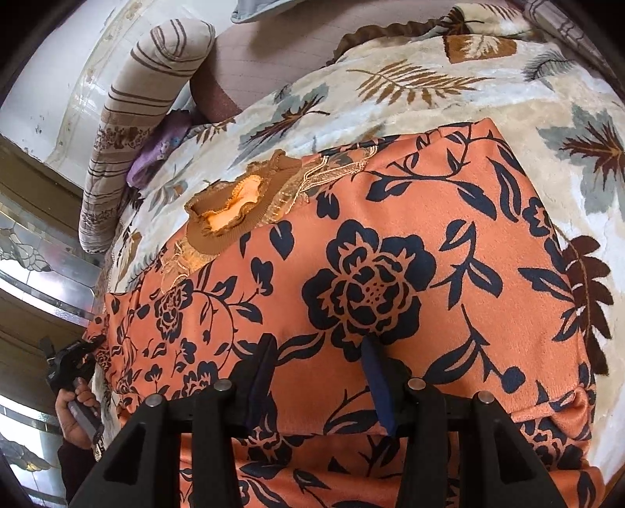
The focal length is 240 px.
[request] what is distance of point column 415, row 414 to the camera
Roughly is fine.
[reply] 6 cm
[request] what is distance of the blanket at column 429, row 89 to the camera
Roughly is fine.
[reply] 17 cm
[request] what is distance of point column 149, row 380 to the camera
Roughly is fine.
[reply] 19 cm
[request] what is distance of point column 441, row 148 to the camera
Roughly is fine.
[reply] 13 cm
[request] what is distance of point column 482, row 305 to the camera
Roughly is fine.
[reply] 9 cm
